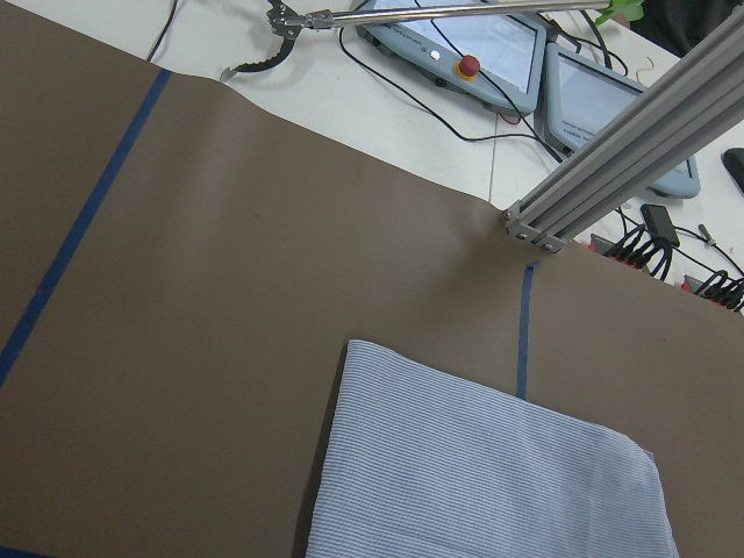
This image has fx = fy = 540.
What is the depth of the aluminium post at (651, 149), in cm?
46.9
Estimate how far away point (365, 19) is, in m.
0.72
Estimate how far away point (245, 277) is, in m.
0.44
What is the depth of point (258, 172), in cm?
48.6
